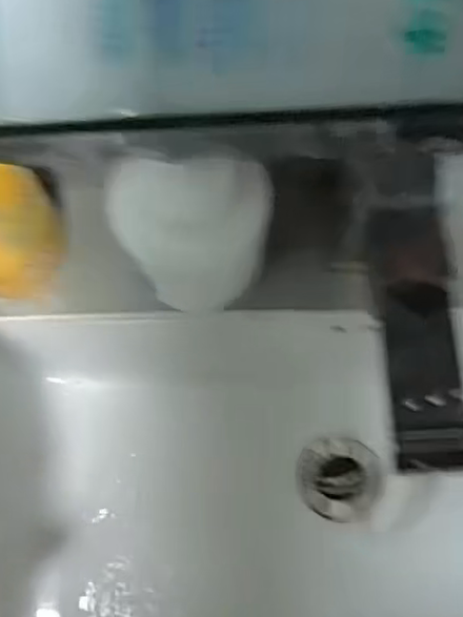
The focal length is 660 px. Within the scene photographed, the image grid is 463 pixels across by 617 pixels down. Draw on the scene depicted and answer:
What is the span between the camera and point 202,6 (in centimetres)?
13.1

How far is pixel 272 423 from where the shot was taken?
48.4 centimetres

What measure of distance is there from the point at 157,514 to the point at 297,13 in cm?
40.9

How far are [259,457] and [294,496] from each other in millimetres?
38

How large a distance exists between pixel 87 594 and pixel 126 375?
0.534ft

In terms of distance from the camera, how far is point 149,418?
481 millimetres

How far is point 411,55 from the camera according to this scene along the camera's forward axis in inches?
5.38

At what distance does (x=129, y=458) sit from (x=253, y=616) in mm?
147

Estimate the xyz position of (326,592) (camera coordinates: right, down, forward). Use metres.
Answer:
(0.069, 0.208, 0.473)

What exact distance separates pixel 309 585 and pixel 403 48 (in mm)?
423

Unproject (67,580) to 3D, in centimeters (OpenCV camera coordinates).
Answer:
(-11.9, 20.0, 45.6)

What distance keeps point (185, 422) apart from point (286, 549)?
12.0cm

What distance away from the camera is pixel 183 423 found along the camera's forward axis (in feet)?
1.586

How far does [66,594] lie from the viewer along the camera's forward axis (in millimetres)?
453

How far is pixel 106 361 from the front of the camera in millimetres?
465

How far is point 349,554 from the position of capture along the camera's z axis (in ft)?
1.561

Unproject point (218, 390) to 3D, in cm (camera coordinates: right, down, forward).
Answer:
(-1.1, 6.1, 48.1)

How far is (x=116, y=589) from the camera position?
0.462 meters
